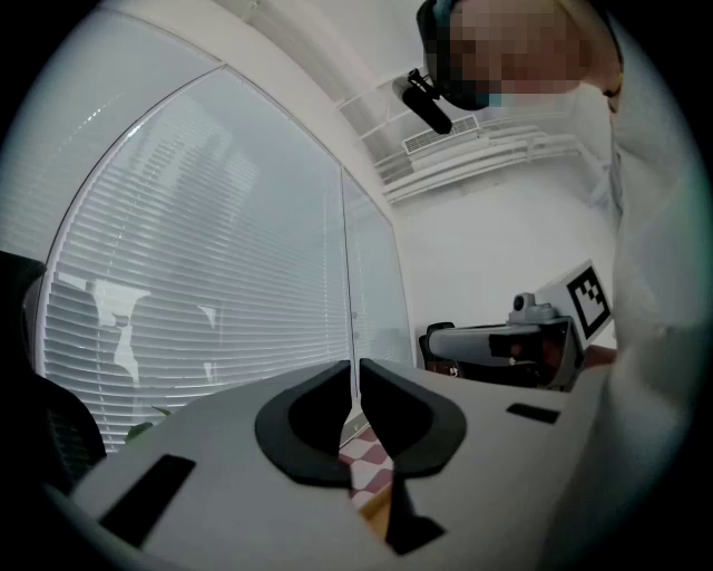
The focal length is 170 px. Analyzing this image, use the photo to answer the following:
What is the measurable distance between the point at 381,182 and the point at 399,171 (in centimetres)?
28.0

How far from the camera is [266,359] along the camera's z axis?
1.499 ft

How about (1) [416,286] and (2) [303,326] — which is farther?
(1) [416,286]

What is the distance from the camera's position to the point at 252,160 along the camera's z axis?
0.505 m

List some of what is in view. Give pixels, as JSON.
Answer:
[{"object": "container", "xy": [379, 515]}]

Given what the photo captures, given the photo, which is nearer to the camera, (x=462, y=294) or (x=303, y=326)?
(x=303, y=326)

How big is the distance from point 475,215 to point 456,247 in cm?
46.2

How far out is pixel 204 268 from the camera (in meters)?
0.355

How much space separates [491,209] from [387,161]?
1.385m

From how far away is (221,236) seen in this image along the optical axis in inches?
15.85

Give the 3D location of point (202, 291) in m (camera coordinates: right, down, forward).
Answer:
(-0.388, 0.022, 0.342)

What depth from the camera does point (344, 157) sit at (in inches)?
47.37

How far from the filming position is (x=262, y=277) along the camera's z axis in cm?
50.6

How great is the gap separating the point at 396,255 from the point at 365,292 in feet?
2.766

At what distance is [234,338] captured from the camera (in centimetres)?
39.3

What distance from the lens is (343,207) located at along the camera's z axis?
3.371ft

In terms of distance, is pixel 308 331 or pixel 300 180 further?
pixel 300 180

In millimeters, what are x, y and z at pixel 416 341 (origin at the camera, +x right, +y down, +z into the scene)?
(685, 654, 1740)
